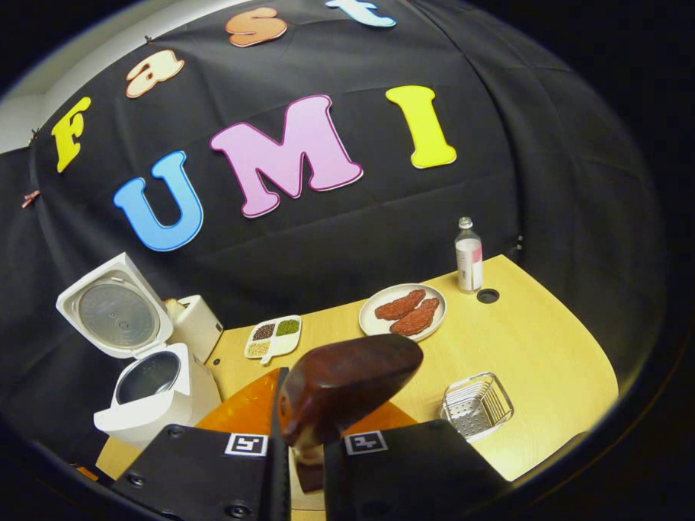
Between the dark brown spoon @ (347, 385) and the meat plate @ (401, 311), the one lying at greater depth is the meat plate.
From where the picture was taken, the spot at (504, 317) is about 43.0 centimeters away.
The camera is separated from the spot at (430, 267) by 78.4 centimeters.
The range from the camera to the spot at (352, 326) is 57.6 centimeters.
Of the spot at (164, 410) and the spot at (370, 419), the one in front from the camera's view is the spot at (370, 419).
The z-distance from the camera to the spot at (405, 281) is 79.0 centimeters.
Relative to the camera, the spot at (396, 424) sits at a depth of 7.6 centimeters.
